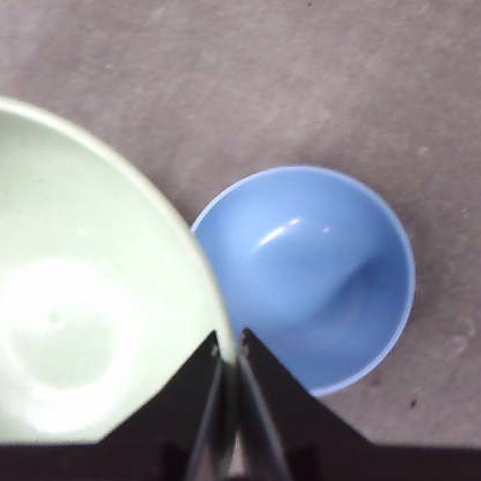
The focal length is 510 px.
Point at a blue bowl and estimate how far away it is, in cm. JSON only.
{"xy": [309, 252], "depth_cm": 34.5}
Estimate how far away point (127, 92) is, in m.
0.422
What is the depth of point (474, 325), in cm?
31.8
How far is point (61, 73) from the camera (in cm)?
44.2
